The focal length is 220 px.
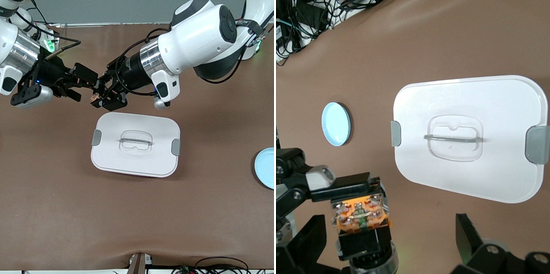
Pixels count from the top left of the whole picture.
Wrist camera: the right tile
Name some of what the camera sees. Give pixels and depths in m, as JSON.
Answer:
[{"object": "orange switch", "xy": [360, 214], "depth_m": 0.131}]

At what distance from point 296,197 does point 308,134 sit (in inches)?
41.97

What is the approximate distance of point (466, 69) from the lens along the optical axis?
586mm

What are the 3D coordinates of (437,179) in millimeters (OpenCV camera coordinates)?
(55, 97, 504)

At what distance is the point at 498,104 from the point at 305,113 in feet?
3.169

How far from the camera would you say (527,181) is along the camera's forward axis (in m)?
0.396

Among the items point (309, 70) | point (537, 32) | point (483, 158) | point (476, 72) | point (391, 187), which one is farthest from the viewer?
point (309, 70)

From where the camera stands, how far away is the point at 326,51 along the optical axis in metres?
0.920

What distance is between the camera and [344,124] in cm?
89.1

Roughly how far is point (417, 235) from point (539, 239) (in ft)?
1.241

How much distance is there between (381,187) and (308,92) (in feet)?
3.437

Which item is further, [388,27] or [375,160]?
[375,160]

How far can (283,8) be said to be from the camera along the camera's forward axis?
1014 mm

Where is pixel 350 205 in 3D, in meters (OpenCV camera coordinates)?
(-0.037, 0.040, 0.129)

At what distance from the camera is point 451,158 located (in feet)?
1.567

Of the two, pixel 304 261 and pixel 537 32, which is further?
pixel 537 32

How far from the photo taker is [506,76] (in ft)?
1.288

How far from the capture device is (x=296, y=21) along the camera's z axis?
99.2 cm
